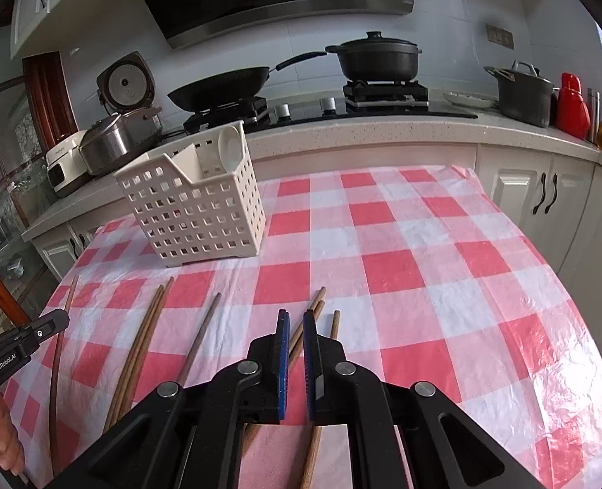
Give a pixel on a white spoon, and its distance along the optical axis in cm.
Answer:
(230, 143), 29.2 cm

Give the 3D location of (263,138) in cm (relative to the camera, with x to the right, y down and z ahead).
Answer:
(-6.7, -19.3, 43.3)

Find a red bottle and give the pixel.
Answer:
[572, 103]

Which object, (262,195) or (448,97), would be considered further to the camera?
(448,97)

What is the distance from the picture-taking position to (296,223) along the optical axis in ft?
1.160

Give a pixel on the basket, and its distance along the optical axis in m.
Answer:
(198, 215), 0.271 m

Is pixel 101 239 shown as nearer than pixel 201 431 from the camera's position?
No

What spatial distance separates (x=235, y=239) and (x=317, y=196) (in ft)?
0.567

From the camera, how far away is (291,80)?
0.866 metres

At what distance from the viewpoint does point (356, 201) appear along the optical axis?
1.236 feet

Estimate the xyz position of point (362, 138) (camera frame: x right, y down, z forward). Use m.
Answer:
(0.111, -0.191, 0.426)

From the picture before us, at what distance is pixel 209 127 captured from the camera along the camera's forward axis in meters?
0.633

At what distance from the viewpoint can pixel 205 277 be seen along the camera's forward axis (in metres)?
0.291

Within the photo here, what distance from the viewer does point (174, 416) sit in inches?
1.94

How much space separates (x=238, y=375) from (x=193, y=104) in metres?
0.744

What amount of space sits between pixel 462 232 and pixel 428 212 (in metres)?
0.061

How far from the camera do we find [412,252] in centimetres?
26.6

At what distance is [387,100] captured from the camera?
1.889 feet

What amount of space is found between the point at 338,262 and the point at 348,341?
0.101 metres

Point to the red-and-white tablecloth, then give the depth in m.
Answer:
(437, 239), 0.276 m

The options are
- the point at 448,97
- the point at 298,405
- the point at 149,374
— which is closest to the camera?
the point at 298,405
